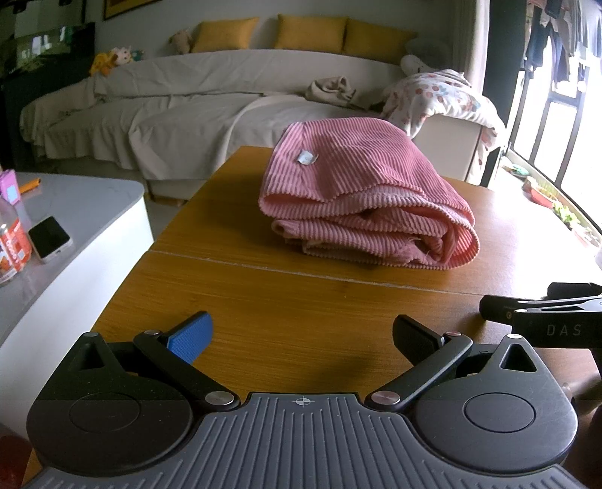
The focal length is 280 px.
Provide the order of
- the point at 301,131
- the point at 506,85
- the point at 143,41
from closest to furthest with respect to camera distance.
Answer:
the point at 301,131
the point at 506,85
the point at 143,41

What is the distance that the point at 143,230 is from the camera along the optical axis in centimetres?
54.8

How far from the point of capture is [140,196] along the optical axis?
51.2 centimetres

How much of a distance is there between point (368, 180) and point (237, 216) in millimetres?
123

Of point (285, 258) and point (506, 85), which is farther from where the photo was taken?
point (506, 85)

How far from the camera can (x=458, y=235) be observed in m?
0.201

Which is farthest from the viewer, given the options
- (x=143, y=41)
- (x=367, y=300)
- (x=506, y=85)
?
(x=143, y=41)

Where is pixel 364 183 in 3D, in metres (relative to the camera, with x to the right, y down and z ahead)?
(0.046, -0.048, 0.198)

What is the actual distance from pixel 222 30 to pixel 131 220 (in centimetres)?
152.6

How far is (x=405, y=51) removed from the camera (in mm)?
1165

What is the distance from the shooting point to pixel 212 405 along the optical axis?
0.060 m

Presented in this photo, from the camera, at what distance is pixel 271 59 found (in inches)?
50.60

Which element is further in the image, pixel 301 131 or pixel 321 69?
pixel 321 69

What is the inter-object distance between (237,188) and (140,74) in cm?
187.0

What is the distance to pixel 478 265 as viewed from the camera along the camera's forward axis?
0.753ft

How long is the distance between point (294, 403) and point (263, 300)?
120 mm

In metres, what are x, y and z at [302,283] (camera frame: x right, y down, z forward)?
(0.001, 0.024, 0.195)

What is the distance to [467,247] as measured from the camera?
21.2 centimetres

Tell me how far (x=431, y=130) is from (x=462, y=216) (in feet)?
2.293

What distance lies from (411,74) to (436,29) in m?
0.489

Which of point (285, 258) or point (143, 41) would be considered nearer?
point (285, 258)

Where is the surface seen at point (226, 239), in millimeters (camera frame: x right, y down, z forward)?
(-61, -8, 227)

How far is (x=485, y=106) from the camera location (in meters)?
0.664
